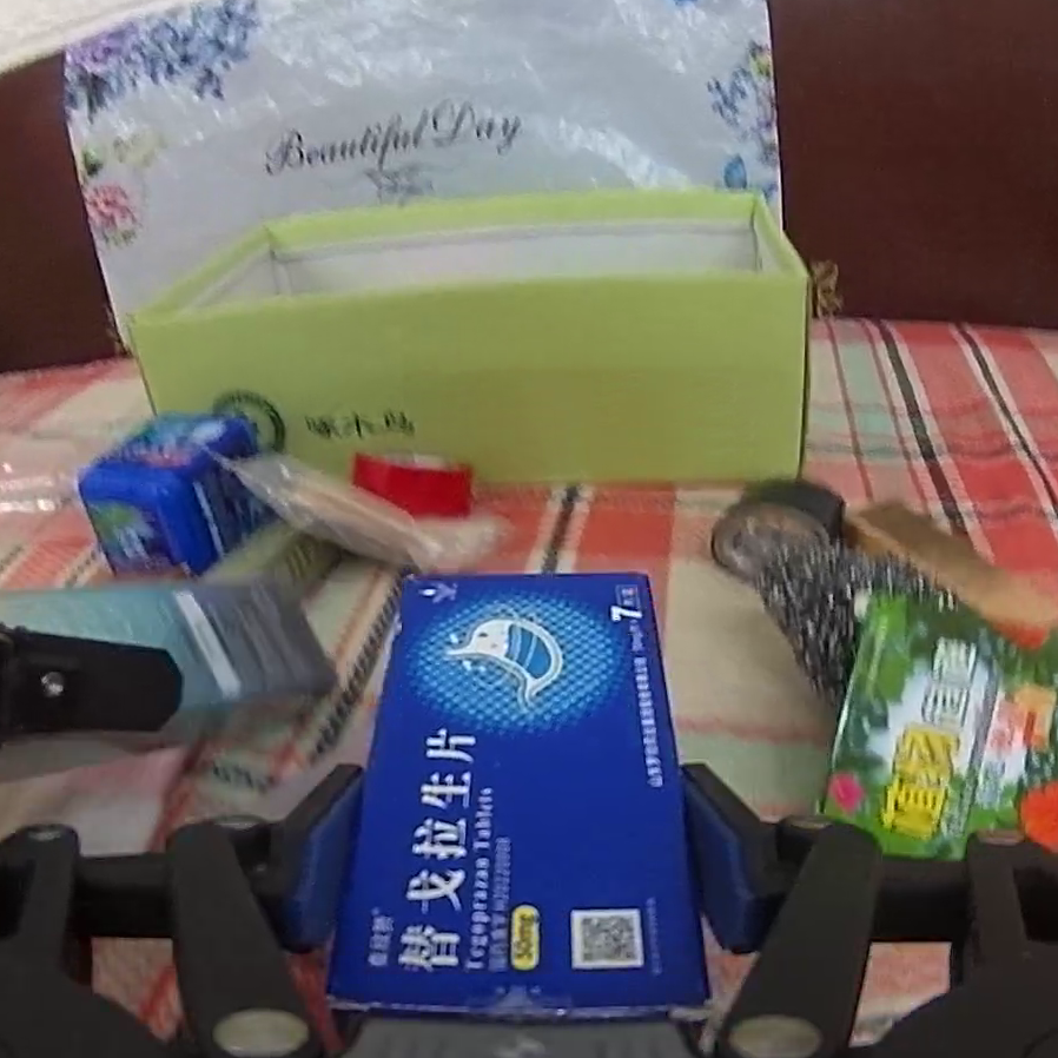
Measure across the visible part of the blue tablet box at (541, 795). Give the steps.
Real size ≈ 4.7 cm
Edge pixels: (361, 798), (685, 794)
Size in the image = √((685 - 361)² + (798 - 794)²) = 324 px
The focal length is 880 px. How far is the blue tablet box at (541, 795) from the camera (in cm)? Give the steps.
Depth = focal length · real size / size in the image = 880 · 4.7 / 324 = 12.8 cm
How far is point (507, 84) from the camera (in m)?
0.469
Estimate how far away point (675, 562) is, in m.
0.301
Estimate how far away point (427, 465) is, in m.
0.318
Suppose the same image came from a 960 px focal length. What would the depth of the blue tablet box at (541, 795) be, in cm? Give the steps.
Depth = focal length · real size / size in the image = 960 · 4.7 / 324 = 13.9 cm
